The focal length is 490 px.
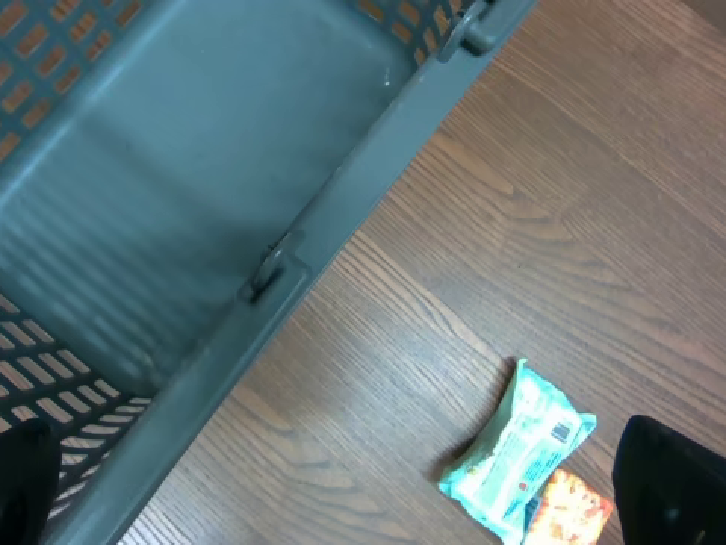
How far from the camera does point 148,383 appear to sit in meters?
0.37

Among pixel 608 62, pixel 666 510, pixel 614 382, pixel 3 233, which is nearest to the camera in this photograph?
pixel 666 510

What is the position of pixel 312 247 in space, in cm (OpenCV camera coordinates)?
(-1.5, -0.7, 14.5)

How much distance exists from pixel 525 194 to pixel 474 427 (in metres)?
0.21

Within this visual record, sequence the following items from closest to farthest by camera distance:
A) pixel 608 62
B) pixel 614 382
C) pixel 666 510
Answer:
pixel 666 510, pixel 614 382, pixel 608 62

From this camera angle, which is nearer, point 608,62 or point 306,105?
point 306,105

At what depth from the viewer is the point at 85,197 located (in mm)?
385

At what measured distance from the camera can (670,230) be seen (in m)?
0.46

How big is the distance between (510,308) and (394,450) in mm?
156

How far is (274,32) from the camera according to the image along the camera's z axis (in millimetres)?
422

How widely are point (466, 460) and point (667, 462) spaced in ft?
1.09

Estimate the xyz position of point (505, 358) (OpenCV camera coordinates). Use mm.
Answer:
(120, 73, 429)

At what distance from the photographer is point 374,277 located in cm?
42.6

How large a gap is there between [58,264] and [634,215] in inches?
19.55

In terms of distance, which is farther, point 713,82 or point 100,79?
point 713,82

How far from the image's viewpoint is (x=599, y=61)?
0.48m

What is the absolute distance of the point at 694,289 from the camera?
0.46m

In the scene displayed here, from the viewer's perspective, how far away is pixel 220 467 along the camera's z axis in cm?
39.3

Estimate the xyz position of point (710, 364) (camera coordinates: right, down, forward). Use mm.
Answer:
(298, 79, 447)

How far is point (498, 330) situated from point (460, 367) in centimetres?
4.5

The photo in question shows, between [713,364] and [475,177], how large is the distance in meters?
0.26

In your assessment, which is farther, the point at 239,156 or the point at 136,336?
the point at 239,156

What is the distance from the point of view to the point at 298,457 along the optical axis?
0.40 metres
